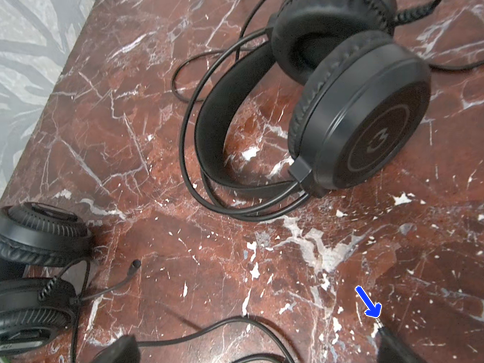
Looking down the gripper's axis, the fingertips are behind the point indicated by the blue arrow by 71 mm.
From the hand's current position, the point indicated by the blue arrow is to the right.
